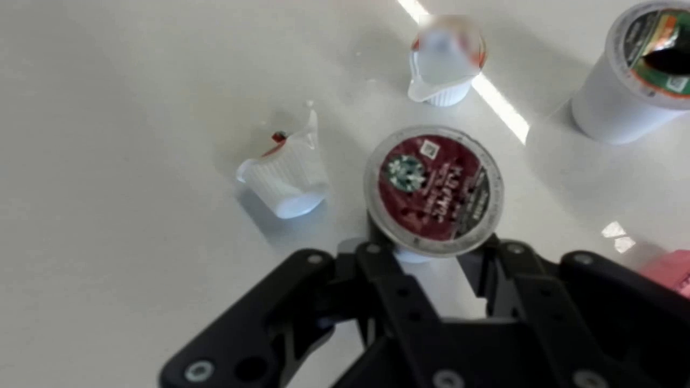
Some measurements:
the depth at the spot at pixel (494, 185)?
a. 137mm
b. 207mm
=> a
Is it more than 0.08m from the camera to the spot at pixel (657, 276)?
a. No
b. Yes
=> b
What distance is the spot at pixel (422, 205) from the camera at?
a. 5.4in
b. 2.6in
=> a
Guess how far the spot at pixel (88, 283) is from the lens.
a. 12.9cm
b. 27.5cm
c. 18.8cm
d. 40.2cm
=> c
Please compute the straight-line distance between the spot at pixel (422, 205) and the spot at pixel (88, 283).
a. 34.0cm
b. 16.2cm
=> b
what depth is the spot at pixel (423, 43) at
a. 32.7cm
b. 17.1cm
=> b
